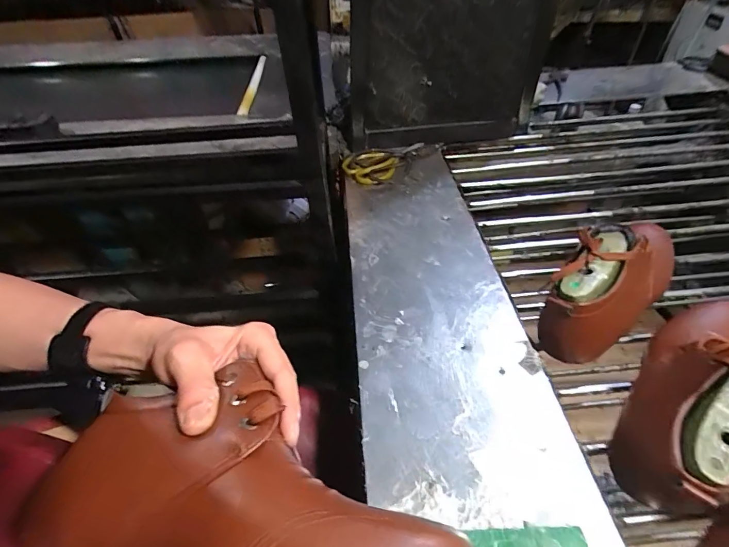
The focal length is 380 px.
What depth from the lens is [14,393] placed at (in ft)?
1.36

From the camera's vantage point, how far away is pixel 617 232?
46.7 centimetres

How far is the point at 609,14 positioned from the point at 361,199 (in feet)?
6.54

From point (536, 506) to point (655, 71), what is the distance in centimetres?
130.2

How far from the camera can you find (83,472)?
0.768 ft

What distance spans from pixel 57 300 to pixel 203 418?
25.3cm

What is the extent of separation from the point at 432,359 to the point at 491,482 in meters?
0.14

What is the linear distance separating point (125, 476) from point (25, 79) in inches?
67.96

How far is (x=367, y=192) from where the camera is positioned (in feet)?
2.52

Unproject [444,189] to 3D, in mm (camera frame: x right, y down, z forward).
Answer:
(158, -166, 760)

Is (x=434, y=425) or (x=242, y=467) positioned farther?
(x=434, y=425)

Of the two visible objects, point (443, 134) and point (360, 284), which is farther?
point (443, 134)

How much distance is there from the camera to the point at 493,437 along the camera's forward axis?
0.39 m

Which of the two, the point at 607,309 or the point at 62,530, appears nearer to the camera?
the point at 62,530

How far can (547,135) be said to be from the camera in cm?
100.7

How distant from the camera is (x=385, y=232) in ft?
2.16

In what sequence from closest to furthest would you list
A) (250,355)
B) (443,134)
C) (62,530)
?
(62,530)
(250,355)
(443,134)

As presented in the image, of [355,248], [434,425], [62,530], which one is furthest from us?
[355,248]

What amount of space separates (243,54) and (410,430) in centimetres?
146.0

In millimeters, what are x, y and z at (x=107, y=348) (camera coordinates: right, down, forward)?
(-225, 66, 338)

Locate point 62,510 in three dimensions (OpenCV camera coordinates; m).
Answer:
(-0.173, 0.136, 0.221)

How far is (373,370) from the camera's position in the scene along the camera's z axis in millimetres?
463

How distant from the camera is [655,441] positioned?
358 millimetres
